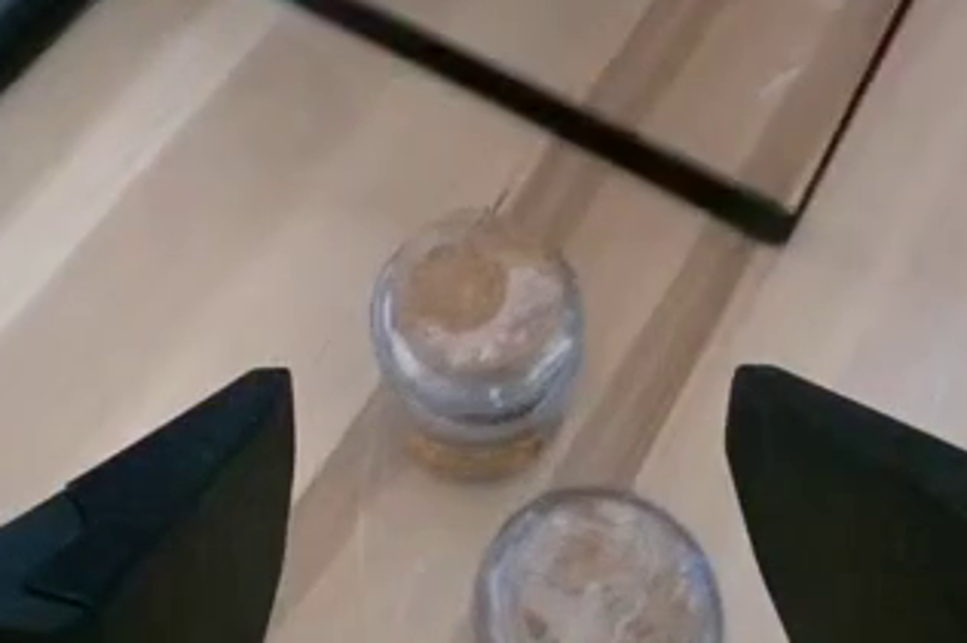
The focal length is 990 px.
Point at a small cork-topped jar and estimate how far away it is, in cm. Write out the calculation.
Position in the image: (475, 301)
Endpoints: (374, 344), (579, 344)
Size in the image = 579 - 374 = 205 px
Physical size ~ 3.6 cm
Distance = focal length * physical size / size in the image = 990 * 3.6 / 205 = 17.4 cm
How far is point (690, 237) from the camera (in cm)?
24.1
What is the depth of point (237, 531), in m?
0.084
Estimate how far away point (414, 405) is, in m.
0.183
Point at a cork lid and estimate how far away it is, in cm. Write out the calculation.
Position in the image: (598, 613)
Endpoints: (478, 615), (720, 615)
Size in the image = 720 - 478 = 242 px
Physical size ~ 3.7 cm
Distance = focal length * physical size / size in the image = 990 * 3.7 / 242 = 15.1 cm
